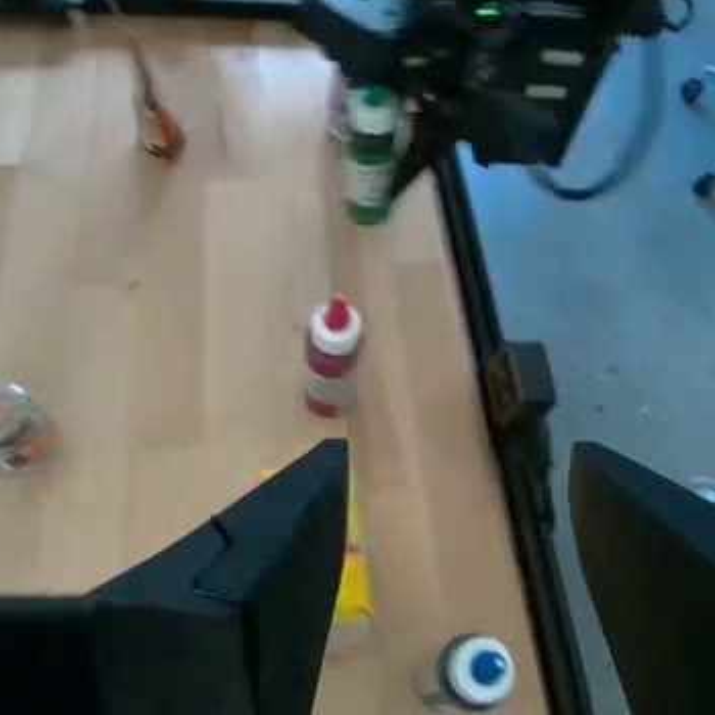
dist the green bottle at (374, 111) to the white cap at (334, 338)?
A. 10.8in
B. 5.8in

B. 5.8in

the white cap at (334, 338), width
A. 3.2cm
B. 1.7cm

A. 3.2cm

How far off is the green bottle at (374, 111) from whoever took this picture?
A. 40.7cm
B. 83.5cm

A. 40.7cm

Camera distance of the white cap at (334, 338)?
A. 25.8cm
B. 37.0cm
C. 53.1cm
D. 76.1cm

B. 37.0cm

